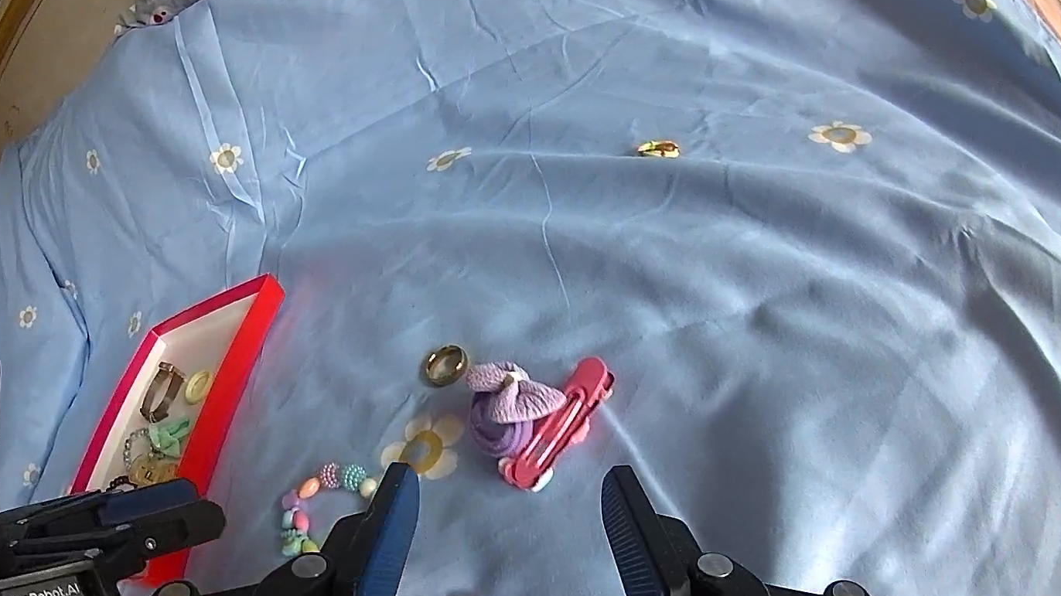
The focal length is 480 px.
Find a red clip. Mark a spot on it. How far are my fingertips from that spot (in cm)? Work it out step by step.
Where the fingertips would meet: at (509, 483), depth ≈ 12.9 cm
Red clip: at (592, 381), depth ≈ 18.6 cm
Ahead = object depth - fingertip depth = 18.6 - 12.9 = 5.7 cm
Right of the fingertips ≈ 3.3 cm
Down from the fingertips ≈ -2.5 cm
Straight-line distance = √(ahead² + right² + down²) = √(5.7² + 3.3² + (-2.5)²) = 7.0 cm
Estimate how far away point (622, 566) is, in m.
0.096
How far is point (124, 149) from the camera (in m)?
0.502
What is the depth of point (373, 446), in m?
0.232
